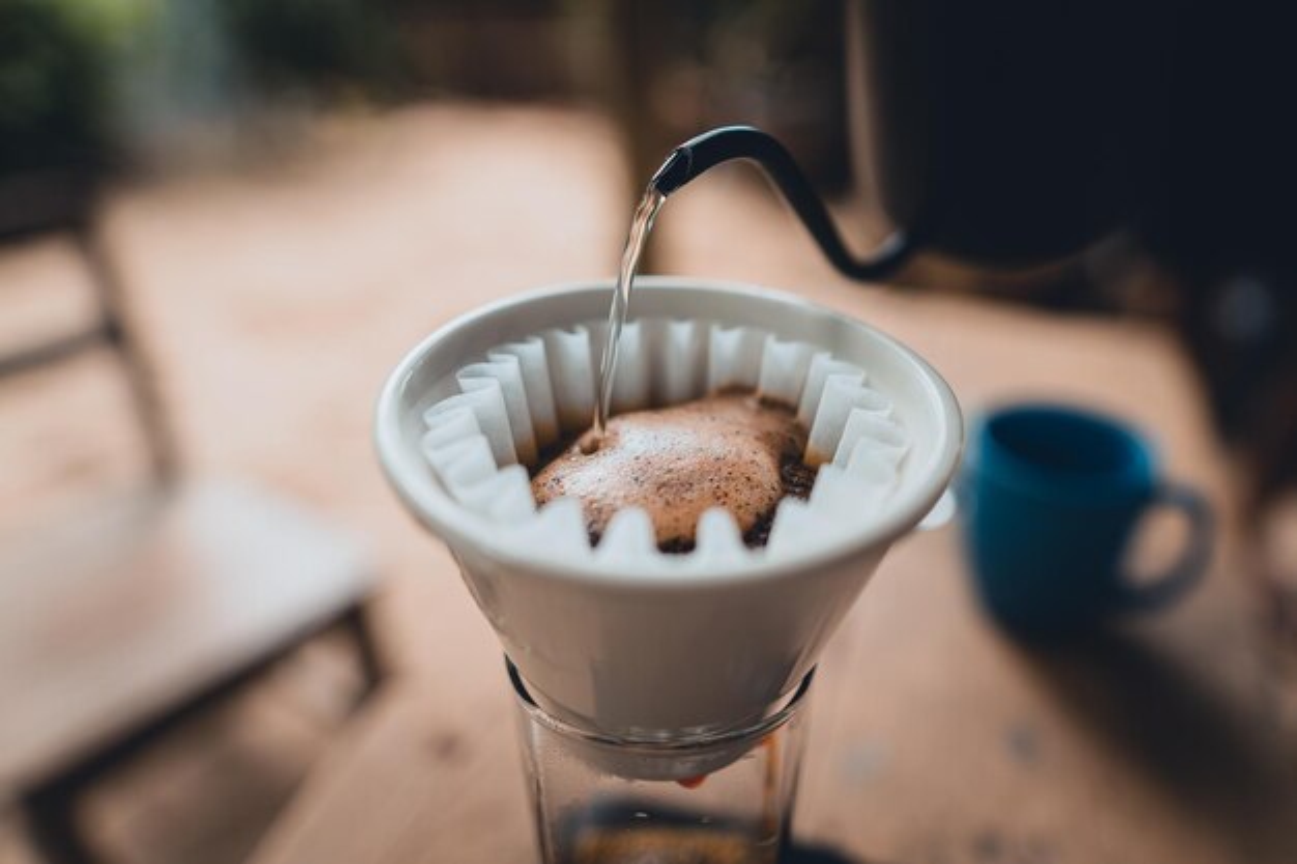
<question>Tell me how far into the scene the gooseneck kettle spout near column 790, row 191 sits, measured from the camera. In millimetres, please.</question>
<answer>253 millimetres</answer>
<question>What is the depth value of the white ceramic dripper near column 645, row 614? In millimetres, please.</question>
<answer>194 millimetres</answer>
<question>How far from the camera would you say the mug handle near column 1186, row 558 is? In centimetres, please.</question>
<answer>40.2 centimetres</answer>
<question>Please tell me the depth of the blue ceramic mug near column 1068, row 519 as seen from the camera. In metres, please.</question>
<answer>0.383 metres</answer>
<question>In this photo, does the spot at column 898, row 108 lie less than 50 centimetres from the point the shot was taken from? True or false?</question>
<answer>true</answer>
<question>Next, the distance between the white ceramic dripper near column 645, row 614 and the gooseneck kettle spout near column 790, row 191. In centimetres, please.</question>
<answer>10.7 centimetres</answer>
